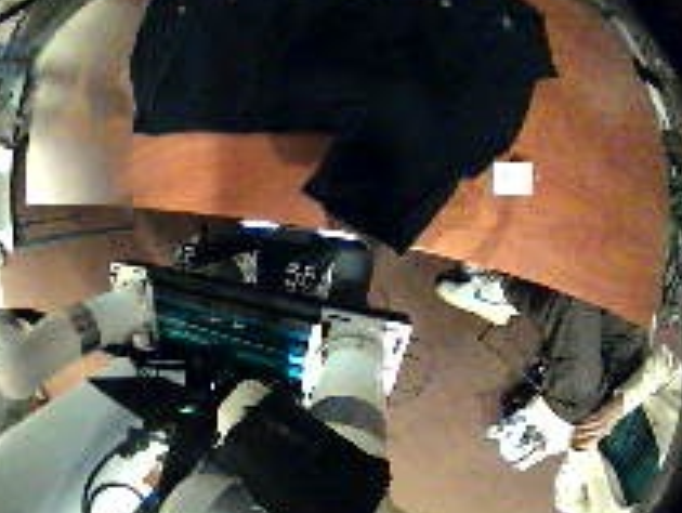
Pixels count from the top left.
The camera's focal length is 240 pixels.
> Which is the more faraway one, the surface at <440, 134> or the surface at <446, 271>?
The surface at <446, 271> is further away.
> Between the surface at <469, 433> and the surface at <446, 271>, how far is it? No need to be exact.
Close to 0.96 metres.
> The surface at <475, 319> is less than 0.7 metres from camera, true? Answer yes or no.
no
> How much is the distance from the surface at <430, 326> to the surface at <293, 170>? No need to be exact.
Around 1.02 metres, point to point.
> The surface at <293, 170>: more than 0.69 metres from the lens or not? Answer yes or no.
no
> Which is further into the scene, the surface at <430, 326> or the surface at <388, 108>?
That's the surface at <430, 326>.
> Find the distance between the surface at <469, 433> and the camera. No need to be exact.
1.13 metres or so.
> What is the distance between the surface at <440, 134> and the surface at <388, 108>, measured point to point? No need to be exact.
About 0.06 metres, straight-line.
